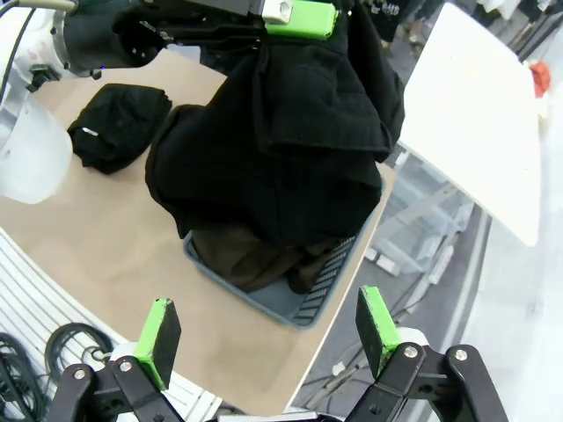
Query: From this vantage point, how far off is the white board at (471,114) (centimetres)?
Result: The distance from the camera to the white board at (471,114) comes out to 88.8 centimeters.
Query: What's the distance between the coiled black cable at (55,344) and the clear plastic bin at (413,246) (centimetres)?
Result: The clear plastic bin at (413,246) lies at a distance from the coiled black cable at (55,344) of about 169.9 centimeters.
